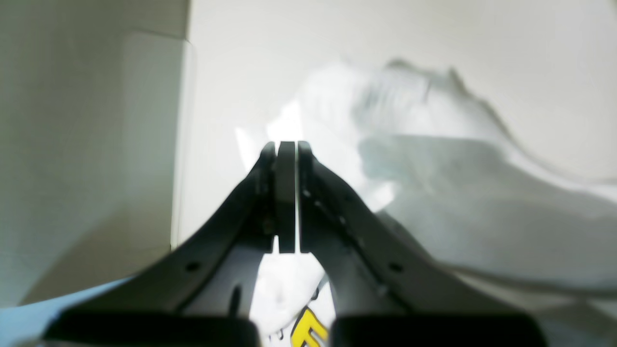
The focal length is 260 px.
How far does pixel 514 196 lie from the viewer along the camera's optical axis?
0.121 meters

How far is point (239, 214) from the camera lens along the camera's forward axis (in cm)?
7.6

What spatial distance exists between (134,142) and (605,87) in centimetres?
55.4

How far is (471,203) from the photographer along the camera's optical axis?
0.446 ft

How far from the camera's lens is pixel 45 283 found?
483 millimetres

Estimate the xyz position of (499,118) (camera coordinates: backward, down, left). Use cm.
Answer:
(-12.5, -2.6, -9.1)

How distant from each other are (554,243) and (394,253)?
96 mm

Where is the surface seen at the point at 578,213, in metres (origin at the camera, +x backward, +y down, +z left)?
(-0.104, 0.016, -0.108)

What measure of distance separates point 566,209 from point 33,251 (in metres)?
0.686

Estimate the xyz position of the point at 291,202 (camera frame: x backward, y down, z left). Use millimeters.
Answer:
(-92, 10, 6)

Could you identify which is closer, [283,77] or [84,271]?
[283,77]

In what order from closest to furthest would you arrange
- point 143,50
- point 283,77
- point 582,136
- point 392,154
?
point 582,136
point 392,154
point 283,77
point 143,50

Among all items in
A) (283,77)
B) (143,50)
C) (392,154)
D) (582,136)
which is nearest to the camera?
(582,136)

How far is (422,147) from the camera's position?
0.515ft

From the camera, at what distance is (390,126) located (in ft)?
0.574

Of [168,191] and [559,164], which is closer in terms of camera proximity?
[559,164]

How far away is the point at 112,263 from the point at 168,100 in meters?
0.358

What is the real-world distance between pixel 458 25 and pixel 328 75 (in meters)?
0.104

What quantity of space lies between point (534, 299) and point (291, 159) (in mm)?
124

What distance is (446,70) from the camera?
144 mm

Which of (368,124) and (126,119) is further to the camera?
(126,119)

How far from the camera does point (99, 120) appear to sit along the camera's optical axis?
1.360 feet

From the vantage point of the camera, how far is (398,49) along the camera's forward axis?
0.550ft
